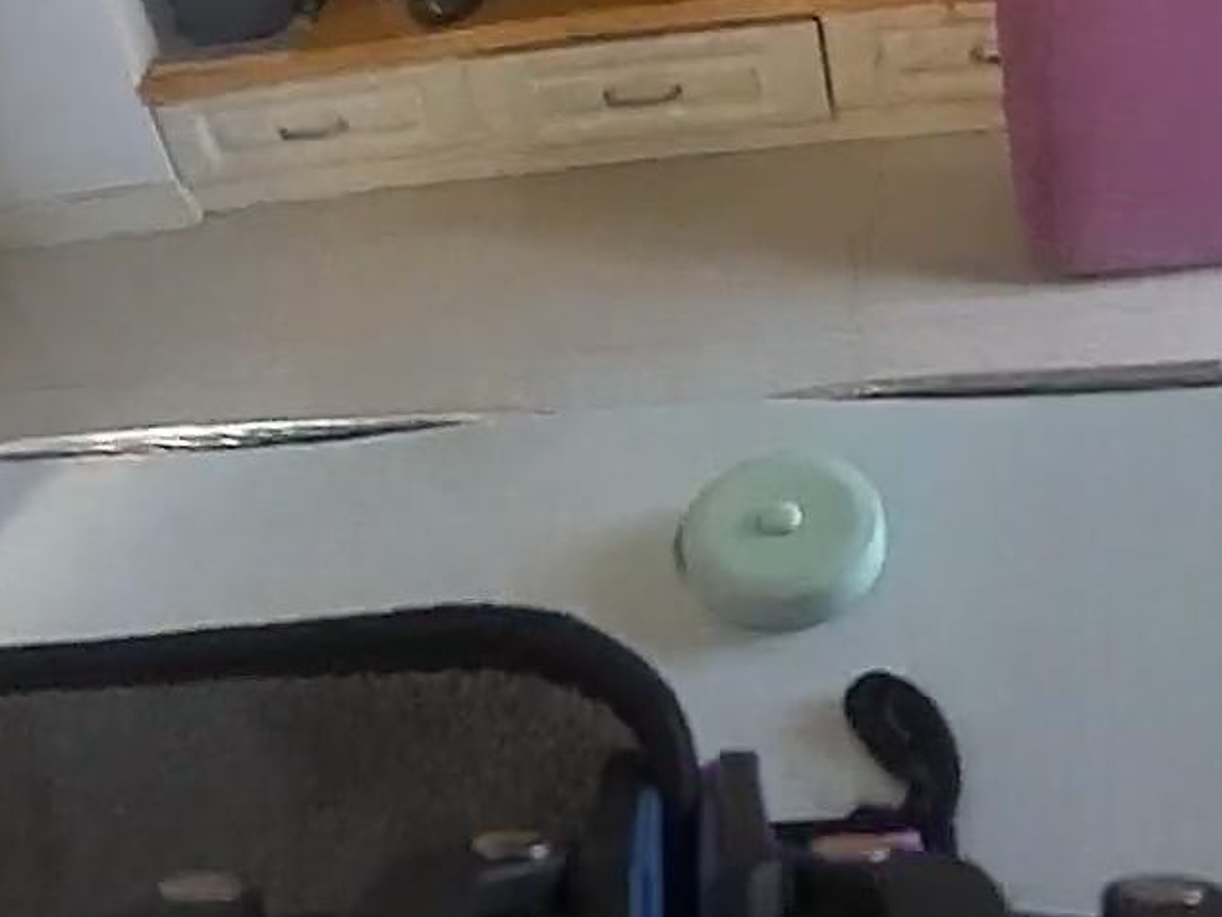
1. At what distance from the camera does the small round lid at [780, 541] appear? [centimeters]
Roughly 35.5 centimeters.
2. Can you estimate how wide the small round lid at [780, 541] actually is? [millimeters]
Somewhere near 52 millimeters.
